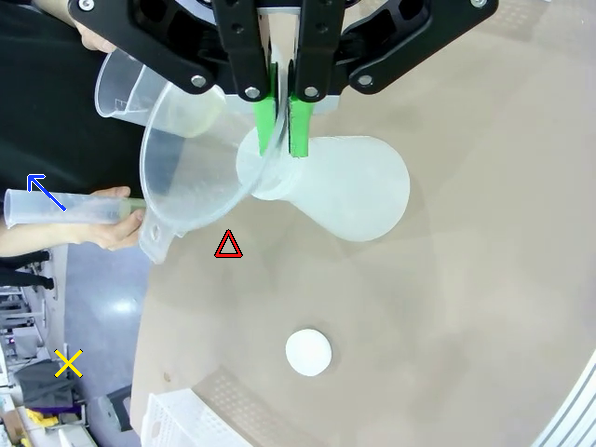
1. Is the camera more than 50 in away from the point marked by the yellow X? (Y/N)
Y
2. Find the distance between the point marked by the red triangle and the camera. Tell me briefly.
Somewhere near 17.3 in.
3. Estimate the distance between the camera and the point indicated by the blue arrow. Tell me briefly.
16.1 in from the camera.
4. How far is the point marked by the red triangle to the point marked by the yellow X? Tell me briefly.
158.9 in or so.
